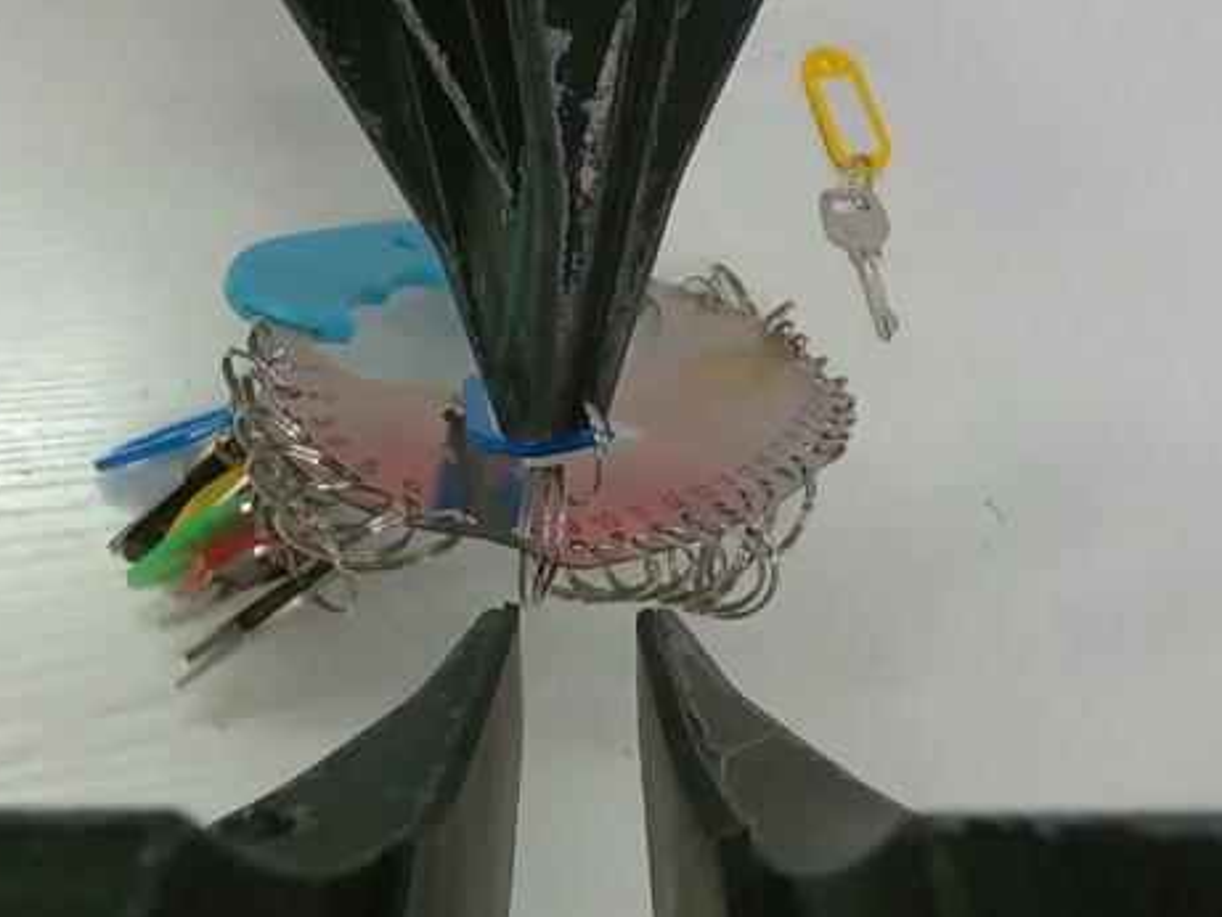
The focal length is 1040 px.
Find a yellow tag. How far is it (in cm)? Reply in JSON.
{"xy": [844, 107], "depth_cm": 34.8}
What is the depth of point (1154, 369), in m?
0.379
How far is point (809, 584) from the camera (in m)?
0.300
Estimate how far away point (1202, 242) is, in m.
0.407
